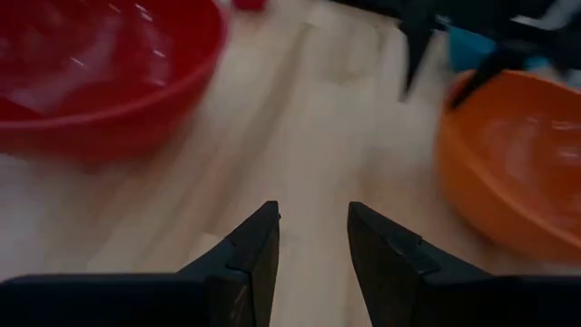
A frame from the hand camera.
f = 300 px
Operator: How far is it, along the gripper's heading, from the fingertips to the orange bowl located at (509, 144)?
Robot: 209 mm
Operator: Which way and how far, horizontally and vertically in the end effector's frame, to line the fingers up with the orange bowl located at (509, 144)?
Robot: 224 mm right and 30 mm down
